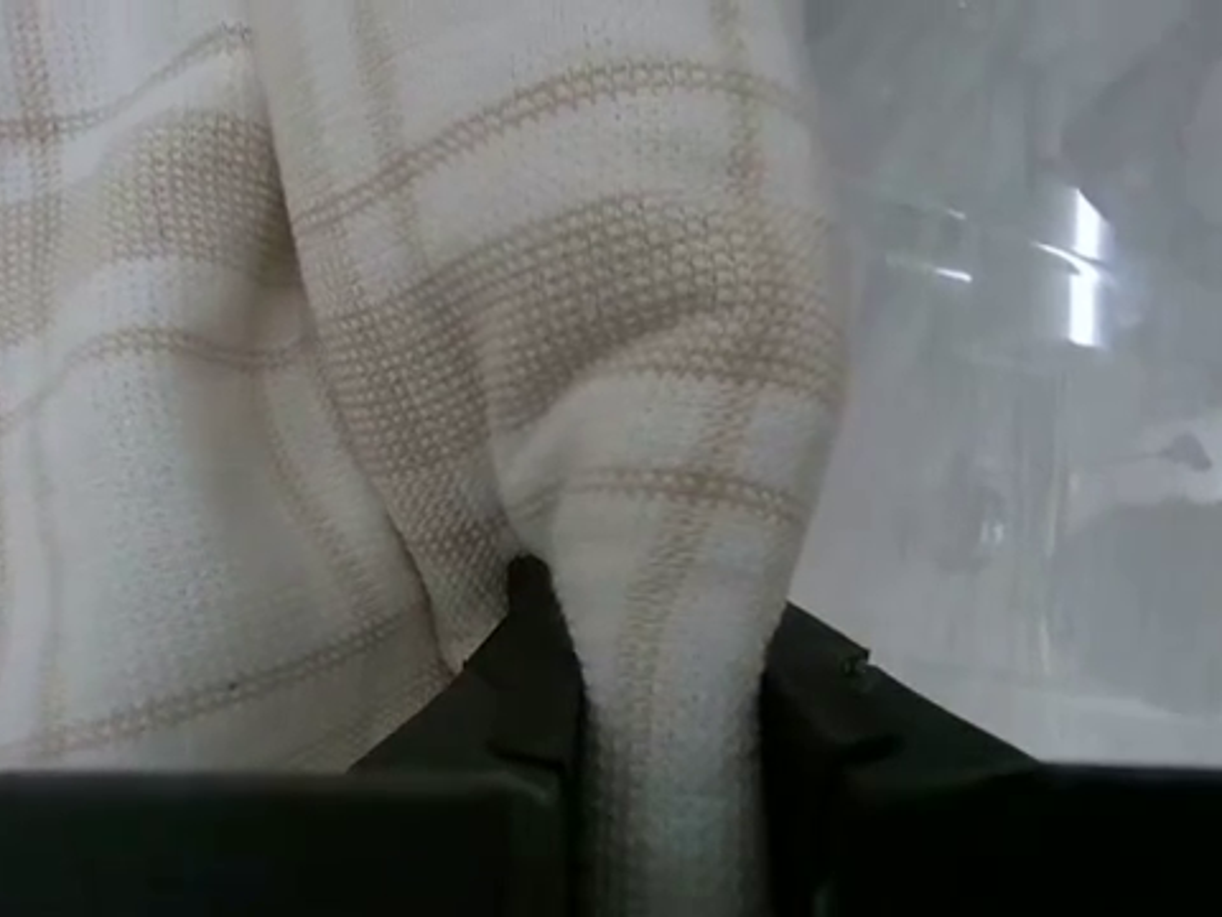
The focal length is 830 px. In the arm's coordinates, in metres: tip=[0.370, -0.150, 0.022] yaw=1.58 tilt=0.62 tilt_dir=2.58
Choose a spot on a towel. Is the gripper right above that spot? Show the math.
Towel: pixel (665, 676)
Spot straight below the gripper: (562, 611)
Offset right in the picture ~ -0.013 m (measured in the arm's xy plane; from this camera angle, the point appears right of the landing spot)
Offset up in the picture ~ -0.006 m
Picture right, in the arm's axes = (cos(yaw), sin(yaw)) = (cos(1.58), sin(1.58)) = (-0.009, 1.000)
Picture up, in the arm's axes = (-sin(yaw), cos(yaw)) = (-1.000, -0.009)
Move = offset right * picture right + offset up * picture up = -0.013 * (-0.009, 1.000) + (-0.006) * (-1.000, -0.009) = (0.006, -0.013) m
New position = tip + move = (0.370, -0.150) + (0.006, -0.013) = (0.376, -0.163) m
Length of the move = sqrt(0.006**2 + (-0.013)**2) = 0.014 m
Lined up (within 0.02 m)? 0.014 < 0.02, so yes
